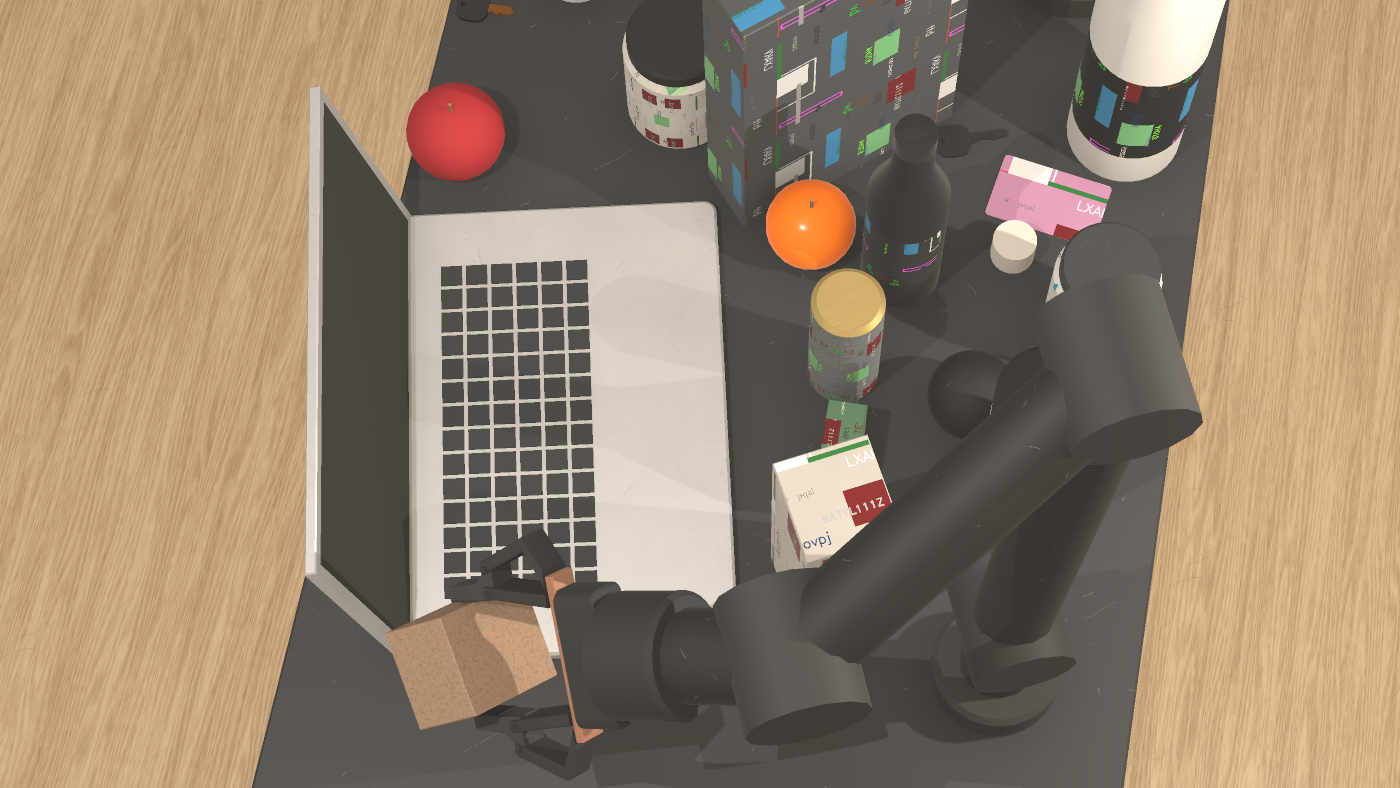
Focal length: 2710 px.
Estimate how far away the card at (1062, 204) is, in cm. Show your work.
Actual size: about 8.5 cm
Edges: (995, 184), (1101, 217)
Apparent size = sqrt((1101 - 995)^2 + (217 - 184)^2) = 111 px
Distance from the camera = focal length * actual size / apparent size = 2710 * 8.5 / 111 = 207.5 cm
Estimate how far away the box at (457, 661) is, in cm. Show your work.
Actual size: about 9.0 cm
Edges: (403, 681), (541, 631)
Apparent size = sqrt((541 - 403)^2 + (681 - 631)^2) = 147 px
Distance from the camera = focal length * actual size / apparent size = 2710 * 9.0 / 147 = 165.9 cm
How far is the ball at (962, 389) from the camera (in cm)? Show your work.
Actual size: about 6.3 cm
Edges: (948, 433), (975, 350)
Apparent size = sqrt((975 - 948)^2 + (433 - 350)^2) = 87 px
Distance from the camera = focal length * actual size / apparent size = 2710 * 6.3 / 87 = 196.2 cm
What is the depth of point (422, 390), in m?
2.017
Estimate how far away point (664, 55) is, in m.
2.001
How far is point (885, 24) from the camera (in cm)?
189.6
